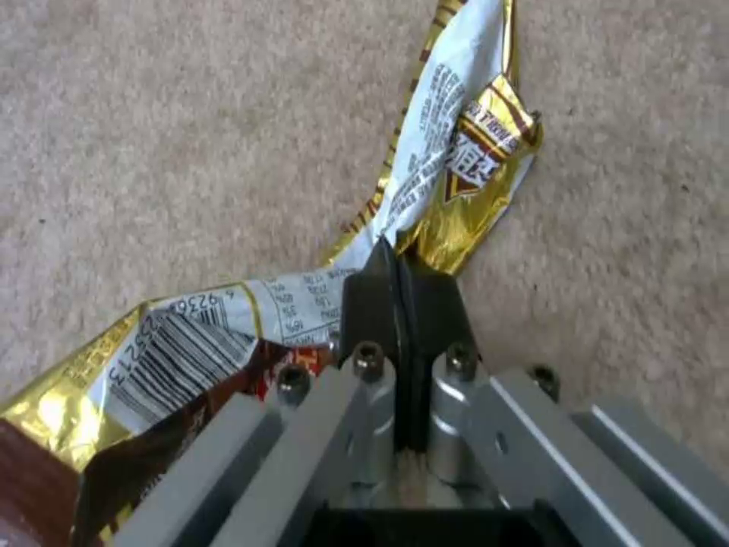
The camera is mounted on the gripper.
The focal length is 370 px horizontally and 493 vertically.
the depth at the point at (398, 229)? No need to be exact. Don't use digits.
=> thirteen centimetres
